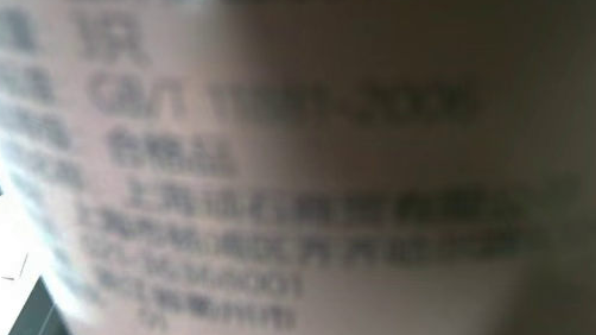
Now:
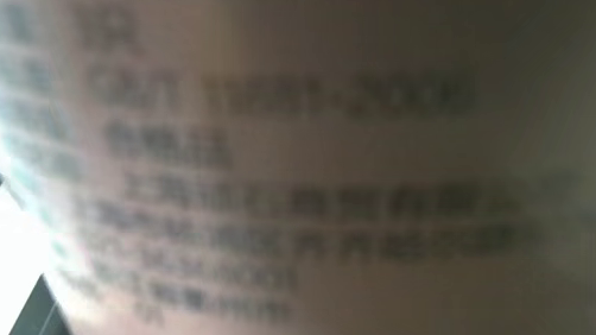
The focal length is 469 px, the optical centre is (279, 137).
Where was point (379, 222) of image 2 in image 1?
moved
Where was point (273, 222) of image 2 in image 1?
moved
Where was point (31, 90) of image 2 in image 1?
moved
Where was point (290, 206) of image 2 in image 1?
moved
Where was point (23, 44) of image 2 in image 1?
moved
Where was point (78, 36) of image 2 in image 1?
moved
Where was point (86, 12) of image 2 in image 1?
moved
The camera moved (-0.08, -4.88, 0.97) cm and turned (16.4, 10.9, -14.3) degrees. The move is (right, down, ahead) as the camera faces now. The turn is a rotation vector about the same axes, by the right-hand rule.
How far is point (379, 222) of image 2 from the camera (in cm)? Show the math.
Match in image 1: it moved, so can't triangulate
Depth ~ 6.7 cm
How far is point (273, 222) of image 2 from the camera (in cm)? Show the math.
Match in image 1: it moved, so can't triangulate
Depth ~ 6.9 cm
